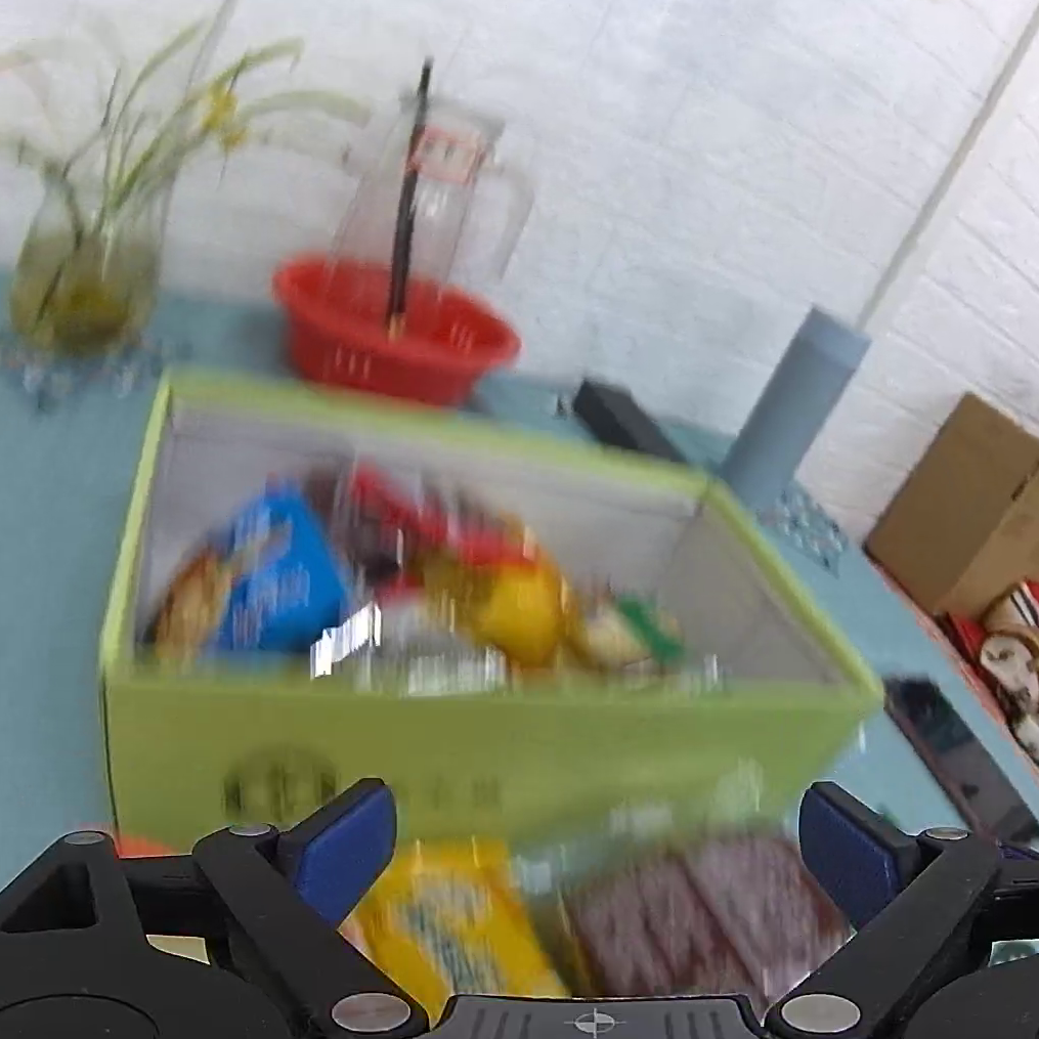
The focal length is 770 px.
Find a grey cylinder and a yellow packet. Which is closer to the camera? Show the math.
Grey cylinder: at (819, 364), depth ≈ 58.5 cm
Yellow packet: at (443, 919), depth ≈ 21.5 cm
Compare the depths: 21.5 < 58.5
Answer: yellow packet
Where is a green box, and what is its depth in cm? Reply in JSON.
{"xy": [232, 739], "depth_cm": 18.3}
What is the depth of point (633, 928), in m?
0.22
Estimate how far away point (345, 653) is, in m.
0.24
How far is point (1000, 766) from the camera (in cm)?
49.5
